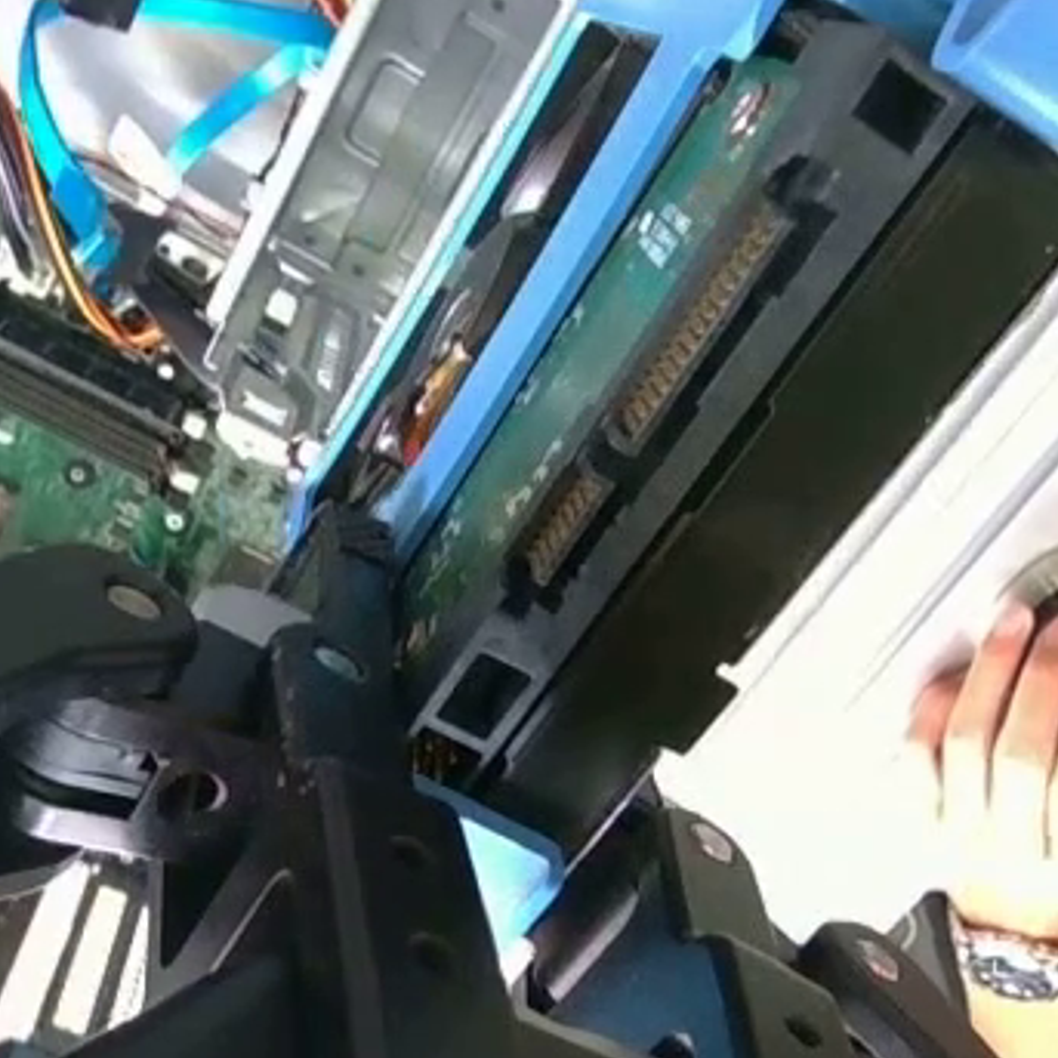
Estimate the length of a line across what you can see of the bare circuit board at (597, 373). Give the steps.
Physical size ≈ 6.4 cm
Edge pixels: (412, 669), (789, 68)
Apparent size = √((789 - 412)² + (669 - 68)²) = 709 px
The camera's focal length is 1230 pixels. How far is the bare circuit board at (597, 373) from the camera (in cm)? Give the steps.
Distance from the camera = focal length × physical size / apparent size = 1230 × 6.4 / 709 = 11.1 cm
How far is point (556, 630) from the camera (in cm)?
11.7
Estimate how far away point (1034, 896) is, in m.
0.489
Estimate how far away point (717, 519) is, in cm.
11.0
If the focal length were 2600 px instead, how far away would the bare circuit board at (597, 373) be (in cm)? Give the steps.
Distance from the camera = focal length × physical size / apparent size = 2600 × 6.4 / 709 = 23.5 cm
